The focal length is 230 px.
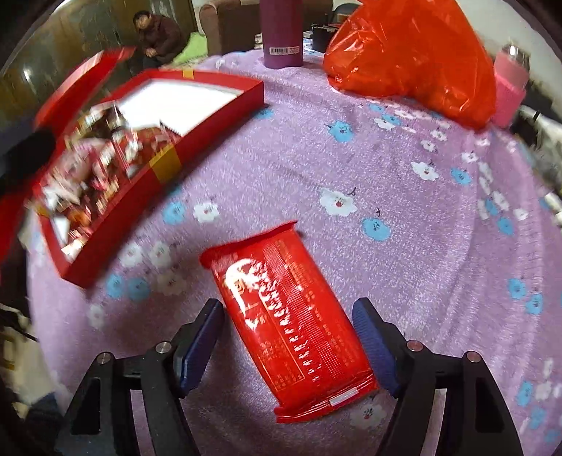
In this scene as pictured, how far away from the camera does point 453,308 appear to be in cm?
11.0

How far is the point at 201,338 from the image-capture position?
80 mm

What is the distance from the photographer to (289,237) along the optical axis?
12.5cm

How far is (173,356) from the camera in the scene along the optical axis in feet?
0.22

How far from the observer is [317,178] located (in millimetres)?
167

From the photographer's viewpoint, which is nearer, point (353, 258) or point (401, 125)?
point (353, 258)

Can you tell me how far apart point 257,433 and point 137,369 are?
0.247ft

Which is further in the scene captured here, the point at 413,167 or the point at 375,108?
the point at 375,108

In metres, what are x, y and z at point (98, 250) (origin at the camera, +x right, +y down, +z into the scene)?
(-0.132, 0.013, 0.122)

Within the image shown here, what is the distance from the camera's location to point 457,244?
131mm

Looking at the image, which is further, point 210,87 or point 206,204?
point 210,87

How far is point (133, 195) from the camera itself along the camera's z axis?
13.7 centimetres

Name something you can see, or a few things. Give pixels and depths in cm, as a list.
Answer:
- purple flowered tablecloth (389, 167): 17.0 cm

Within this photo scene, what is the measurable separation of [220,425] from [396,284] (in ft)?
0.44

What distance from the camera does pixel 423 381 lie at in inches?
1.90

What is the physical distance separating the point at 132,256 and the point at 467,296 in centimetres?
24.5

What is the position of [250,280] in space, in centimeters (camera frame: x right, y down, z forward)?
(-1.6, 2.7, 11.3)

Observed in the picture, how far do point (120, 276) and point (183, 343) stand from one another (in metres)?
0.10
